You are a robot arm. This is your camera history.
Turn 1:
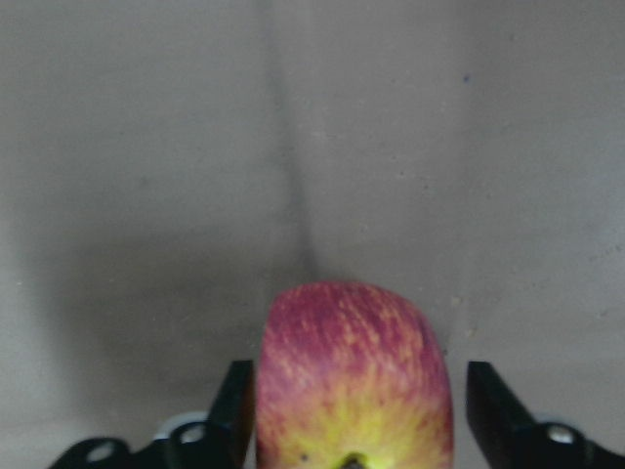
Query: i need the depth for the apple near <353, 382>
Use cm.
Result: The depth is 11.9 centimeters.
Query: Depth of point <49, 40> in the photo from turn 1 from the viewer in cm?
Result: I'd say 14.1 centimeters.
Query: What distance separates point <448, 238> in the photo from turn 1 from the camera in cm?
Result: It's about 15.6 centimeters away.
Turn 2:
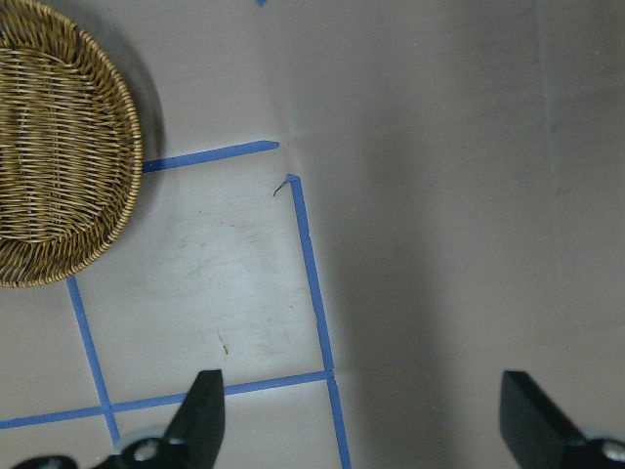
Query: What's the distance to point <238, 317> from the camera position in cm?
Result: Depth: 45.3 centimeters.
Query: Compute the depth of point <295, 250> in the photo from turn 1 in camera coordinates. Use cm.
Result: 15.6 centimeters or so.
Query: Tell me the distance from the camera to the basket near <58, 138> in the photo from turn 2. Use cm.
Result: Roughly 41.9 centimeters from the viewpoint.
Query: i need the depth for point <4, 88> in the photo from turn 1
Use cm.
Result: That's 14.3 centimeters.
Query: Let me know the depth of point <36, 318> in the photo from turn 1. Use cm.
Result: It's about 15.9 centimeters away.
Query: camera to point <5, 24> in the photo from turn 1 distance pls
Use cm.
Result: The camera is 13.9 centimeters from point <5, 24> in the photo from turn 1.
